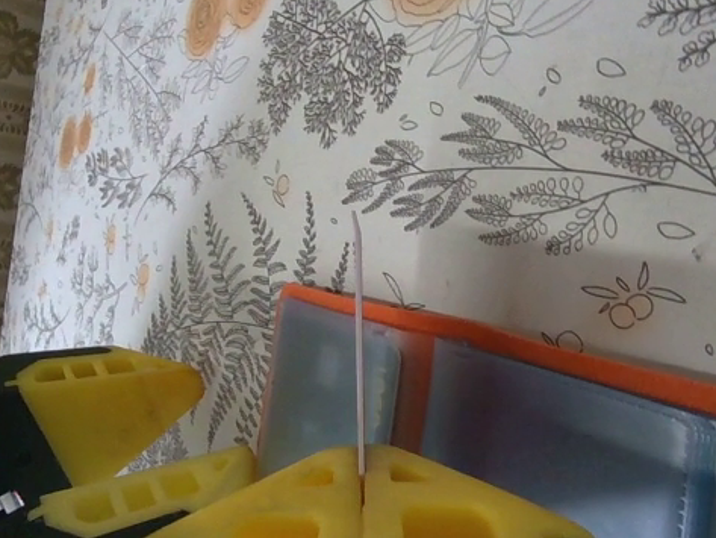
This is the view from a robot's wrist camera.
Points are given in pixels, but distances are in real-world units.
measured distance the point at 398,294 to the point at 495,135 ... 5 centimeters
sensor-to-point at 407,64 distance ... 17 centimeters
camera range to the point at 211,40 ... 26 centimeters
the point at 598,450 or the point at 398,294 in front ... the point at 598,450
